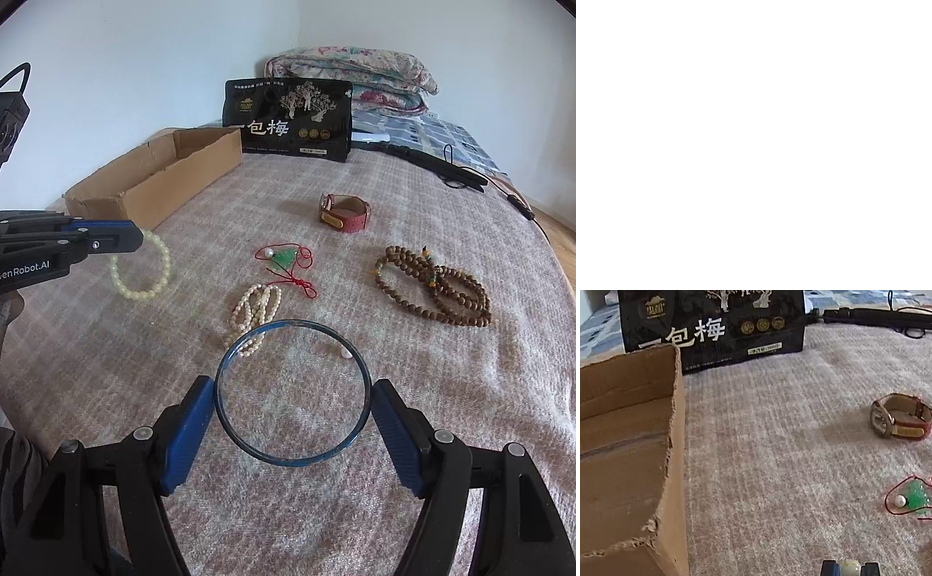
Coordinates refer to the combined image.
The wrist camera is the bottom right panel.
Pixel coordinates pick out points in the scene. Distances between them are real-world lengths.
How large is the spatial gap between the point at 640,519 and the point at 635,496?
27mm

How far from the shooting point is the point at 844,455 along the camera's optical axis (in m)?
0.27

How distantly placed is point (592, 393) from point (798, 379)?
24.9cm

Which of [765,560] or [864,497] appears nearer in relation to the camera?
[765,560]

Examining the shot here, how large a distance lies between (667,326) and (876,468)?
0.31m

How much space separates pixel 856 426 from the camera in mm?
300

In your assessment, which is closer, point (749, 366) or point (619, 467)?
point (619, 467)

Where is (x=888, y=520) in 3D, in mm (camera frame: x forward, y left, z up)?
(209, -91, -60)

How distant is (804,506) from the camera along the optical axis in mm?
229

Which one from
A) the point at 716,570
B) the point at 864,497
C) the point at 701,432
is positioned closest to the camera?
the point at 716,570

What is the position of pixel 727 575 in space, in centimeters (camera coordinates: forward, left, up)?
(19.4, 2.2, -8.7)

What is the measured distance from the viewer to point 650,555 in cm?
15.2

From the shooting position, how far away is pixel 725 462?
11.02 inches

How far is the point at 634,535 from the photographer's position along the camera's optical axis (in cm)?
22.4

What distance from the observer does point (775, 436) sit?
0.30 meters

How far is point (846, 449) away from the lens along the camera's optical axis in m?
0.27

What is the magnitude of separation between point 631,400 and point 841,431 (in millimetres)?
246
